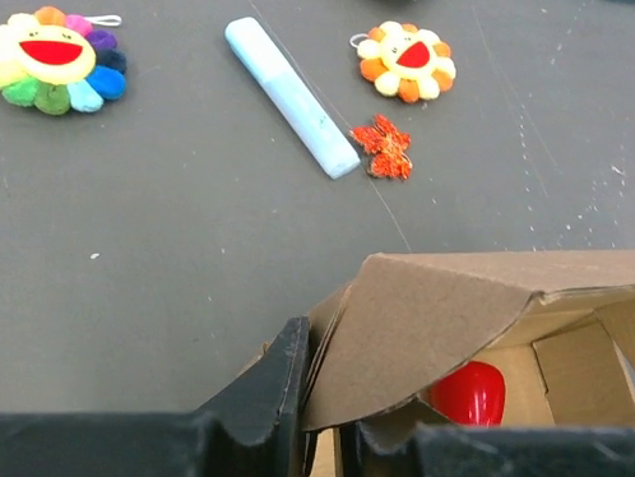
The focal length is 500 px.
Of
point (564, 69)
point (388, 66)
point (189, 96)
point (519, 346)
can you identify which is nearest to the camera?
point (519, 346)

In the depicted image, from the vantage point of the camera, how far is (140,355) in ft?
0.756

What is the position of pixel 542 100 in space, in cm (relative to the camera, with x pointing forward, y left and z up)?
(39.1, -17.5, 10.7)

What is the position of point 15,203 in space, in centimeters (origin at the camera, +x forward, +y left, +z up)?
(24.6, 14.9, 1.7)

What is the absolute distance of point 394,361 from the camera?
8.5 centimetres

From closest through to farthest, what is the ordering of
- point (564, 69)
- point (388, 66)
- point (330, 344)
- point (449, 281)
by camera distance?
point (449, 281) → point (330, 344) → point (388, 66) → point (564, 69)

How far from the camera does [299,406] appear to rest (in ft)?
0.284

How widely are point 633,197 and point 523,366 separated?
0.612ft

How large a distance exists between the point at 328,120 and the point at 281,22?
9.5cm

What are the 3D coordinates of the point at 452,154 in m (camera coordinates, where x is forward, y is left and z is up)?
(0.340, -0.091, 0.056)

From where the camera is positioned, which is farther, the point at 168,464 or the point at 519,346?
the point at 519,346

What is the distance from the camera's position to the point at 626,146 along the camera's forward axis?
39.6 centimetres

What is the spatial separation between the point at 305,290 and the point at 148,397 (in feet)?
0.311

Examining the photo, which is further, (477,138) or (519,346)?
(477,138)

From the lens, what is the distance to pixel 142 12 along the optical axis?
1.050 ft

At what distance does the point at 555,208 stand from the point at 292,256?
19.4 centimetres

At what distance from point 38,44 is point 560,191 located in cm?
33.8

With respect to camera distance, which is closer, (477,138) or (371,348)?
(371,348)

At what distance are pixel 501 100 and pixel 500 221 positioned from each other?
107mm

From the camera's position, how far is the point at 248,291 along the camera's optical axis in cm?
25.8

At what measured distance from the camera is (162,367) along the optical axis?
0.230m

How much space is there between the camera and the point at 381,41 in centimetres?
34.6

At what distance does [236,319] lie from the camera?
0.250m
